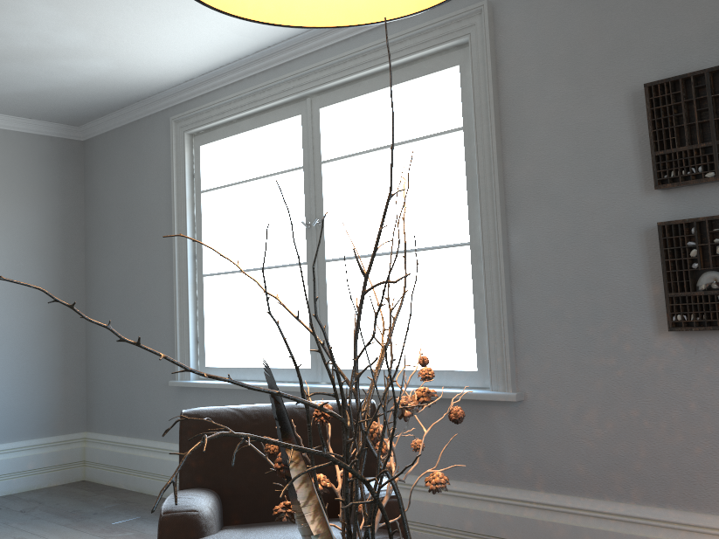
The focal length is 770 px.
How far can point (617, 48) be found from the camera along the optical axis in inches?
124

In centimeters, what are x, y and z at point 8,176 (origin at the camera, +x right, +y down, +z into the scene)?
(-261, -69, 571)

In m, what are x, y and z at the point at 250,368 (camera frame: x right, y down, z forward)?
(-0.67, 0.60, 4.75)

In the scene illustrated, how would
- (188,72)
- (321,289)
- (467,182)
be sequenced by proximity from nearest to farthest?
(467,182) < (321,289) < (188,72)

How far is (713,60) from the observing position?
2.89 metres

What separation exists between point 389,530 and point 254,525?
1965mm

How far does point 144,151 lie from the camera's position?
5.55 m

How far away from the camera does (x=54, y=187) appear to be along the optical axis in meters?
5.97

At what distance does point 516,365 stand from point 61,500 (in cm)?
343

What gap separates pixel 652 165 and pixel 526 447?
1309 mm

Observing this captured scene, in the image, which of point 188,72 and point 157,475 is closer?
point 188,72

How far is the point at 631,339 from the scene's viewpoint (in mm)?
3093

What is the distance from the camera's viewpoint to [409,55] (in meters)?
3.87

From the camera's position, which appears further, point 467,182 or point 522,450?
point 467,182

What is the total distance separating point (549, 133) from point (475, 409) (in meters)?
1.29

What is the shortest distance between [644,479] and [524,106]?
1.63 meters

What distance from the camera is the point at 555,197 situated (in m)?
3.32

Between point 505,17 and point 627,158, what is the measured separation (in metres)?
0.91

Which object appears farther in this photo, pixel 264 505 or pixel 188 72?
pixel 188 72

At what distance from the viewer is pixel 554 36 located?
334cm

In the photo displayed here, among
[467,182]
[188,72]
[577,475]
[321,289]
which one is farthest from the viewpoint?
[188,72]

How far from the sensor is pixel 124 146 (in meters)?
5.74

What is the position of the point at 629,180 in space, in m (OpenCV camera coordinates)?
(1.08, -0.36, 3.10)
